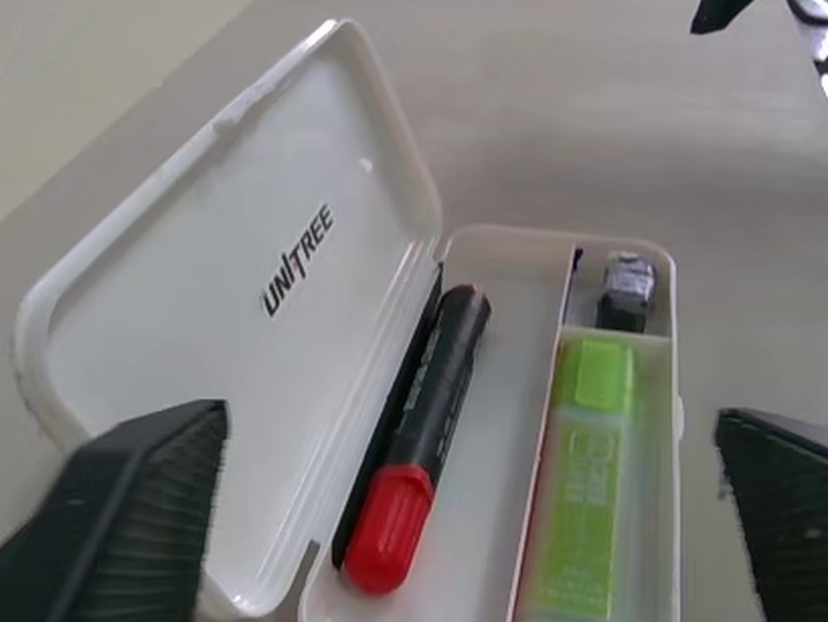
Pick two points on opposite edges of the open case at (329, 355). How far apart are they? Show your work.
Real size ≈ 15.9 cm
Edges: (123, 204), (679, 611)
Apparent size = √((679 - 123)² + (611 - 204)²) = 689 px
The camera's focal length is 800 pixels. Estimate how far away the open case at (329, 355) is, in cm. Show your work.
Distance from the camera = focal length · real size / apparent size = 800 · 15.9 / 689 = 18.5 cm
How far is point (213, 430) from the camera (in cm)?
9.9
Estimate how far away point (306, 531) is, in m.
0.21
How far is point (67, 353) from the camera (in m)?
0.15
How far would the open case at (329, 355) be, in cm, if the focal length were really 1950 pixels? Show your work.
Distance from the camera = focal length · real size / apparent size = 1950 · 15.9 / 689 = 45.0 cm
